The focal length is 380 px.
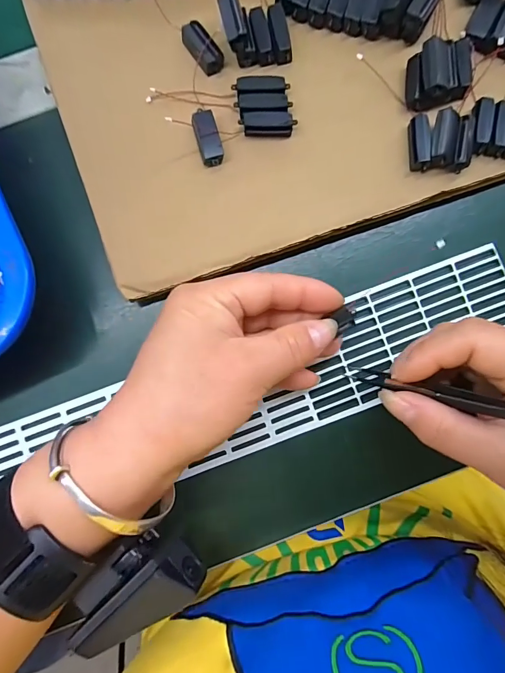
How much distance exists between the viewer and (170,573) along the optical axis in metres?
0.173

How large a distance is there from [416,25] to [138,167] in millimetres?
174

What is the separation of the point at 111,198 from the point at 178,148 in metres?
0.048

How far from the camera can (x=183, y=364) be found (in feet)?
0.509

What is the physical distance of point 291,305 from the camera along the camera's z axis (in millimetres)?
190

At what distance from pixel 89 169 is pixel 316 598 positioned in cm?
26.2

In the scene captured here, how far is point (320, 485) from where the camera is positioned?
0.237m

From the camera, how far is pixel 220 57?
0.218 meters

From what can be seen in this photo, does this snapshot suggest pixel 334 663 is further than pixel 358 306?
No

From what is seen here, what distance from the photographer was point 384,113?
22.1 centimetres

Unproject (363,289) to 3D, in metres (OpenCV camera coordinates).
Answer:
(0.068, -0.029, 0.235)

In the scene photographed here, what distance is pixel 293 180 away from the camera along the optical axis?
0.726 ft

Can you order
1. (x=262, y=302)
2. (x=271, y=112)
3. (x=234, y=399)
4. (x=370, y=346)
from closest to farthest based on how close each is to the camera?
(x=234, y=399), (x=262, y=302), (x=271, y=112), (x=370, y=346)

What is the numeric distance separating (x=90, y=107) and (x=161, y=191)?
0.218 feet

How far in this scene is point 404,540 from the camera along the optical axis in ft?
0.748

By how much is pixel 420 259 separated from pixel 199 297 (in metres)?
0.148

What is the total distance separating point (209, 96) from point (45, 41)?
0.105m

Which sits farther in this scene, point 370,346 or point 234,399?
point 370,346

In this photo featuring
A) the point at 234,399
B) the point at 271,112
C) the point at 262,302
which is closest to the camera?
the point at 234,399

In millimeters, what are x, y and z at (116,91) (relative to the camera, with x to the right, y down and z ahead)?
(-79, -142, 222)

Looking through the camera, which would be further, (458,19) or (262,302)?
(458,19)

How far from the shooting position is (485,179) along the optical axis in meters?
0.224

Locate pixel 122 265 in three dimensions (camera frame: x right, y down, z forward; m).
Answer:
(-0.072, -0.040, 0.213)
